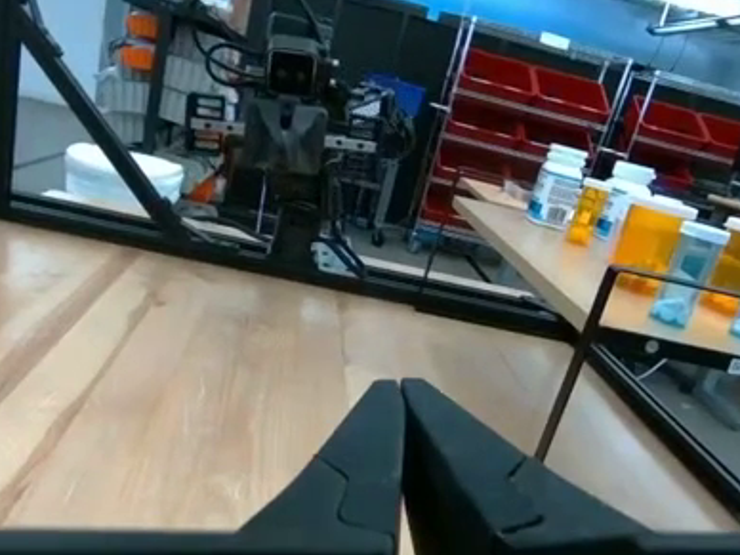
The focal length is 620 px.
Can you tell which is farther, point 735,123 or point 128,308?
point 735,123

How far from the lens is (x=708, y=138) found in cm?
453.7

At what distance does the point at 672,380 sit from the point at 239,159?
335.8 cm

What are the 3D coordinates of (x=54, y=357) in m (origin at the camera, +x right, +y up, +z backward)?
(-0.237, -0.060, -0.447)

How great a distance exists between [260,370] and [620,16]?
495.3 cm

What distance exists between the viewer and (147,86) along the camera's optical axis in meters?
2.576

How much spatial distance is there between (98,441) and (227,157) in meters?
0.305

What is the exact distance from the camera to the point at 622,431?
583mm

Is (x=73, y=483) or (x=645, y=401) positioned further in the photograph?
(x=645, y=401)

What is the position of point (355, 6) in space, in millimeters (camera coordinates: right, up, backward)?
(-106, 1836, -4238)

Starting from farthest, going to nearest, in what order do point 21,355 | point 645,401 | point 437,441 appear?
point 645,401 > point 21,355 > point 437,441

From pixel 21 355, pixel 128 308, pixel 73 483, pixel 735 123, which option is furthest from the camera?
pixel 735 123

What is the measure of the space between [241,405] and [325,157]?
0.841ft

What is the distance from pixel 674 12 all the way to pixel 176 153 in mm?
3870

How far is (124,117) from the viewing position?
2.631 m

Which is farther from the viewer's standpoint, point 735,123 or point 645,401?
point 735,123

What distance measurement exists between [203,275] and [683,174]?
15.386 feet

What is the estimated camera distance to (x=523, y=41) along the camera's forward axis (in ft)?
14.637

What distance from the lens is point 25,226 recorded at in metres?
0.702

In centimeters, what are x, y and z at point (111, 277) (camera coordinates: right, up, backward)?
(-26.8, 0.0, -62.3)

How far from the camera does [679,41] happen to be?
15.330 ft

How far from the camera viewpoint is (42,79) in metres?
0.674

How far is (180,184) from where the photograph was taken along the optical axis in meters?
2.519
